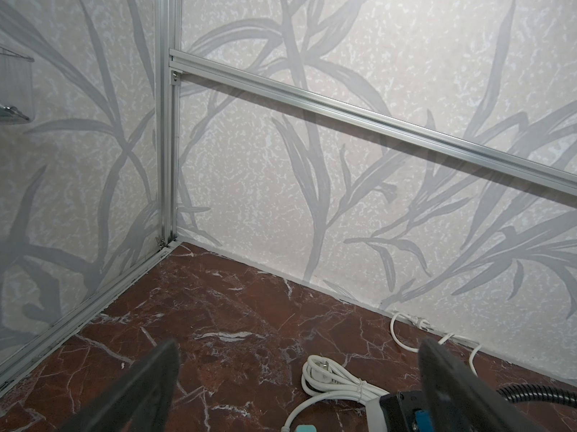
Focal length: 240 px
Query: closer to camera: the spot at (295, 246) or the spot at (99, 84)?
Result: the spot at (99, 84)
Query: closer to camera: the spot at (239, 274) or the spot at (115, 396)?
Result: the spot at (115, 396)
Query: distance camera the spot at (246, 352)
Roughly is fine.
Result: 44 centimeters
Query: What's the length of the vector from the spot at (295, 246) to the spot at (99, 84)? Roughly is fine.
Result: 48 centimeters
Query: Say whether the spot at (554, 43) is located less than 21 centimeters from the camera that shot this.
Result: no
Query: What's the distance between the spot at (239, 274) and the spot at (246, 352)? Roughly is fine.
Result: 18 centimeters
